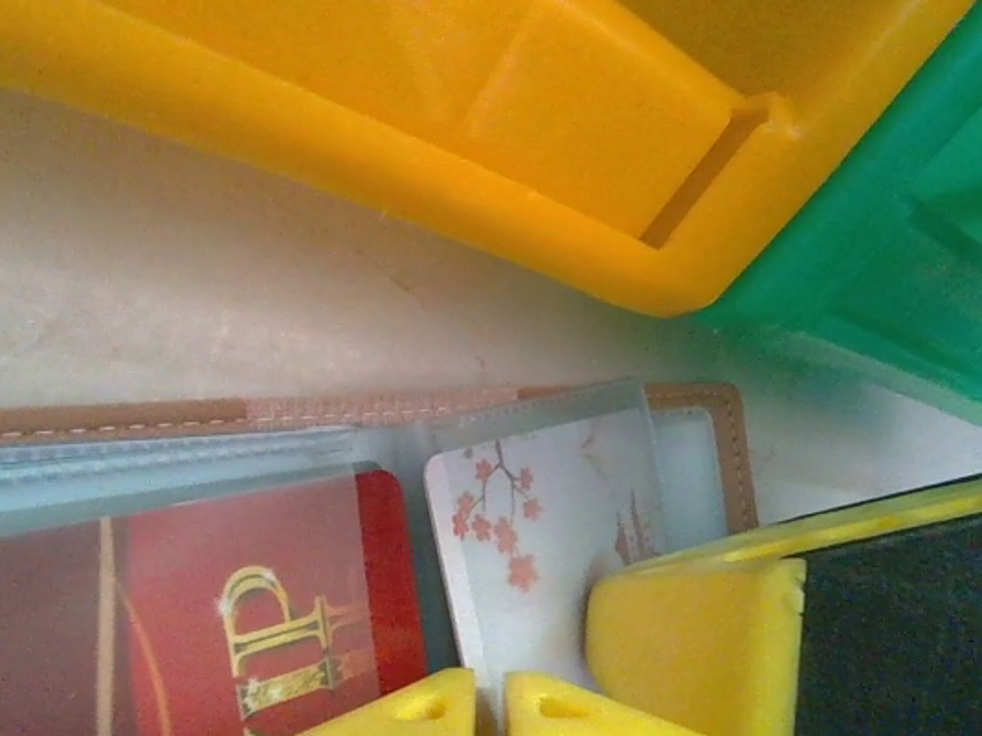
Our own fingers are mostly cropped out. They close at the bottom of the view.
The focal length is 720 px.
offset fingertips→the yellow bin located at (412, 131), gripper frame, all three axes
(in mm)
left 8, then up 69, then forward 5
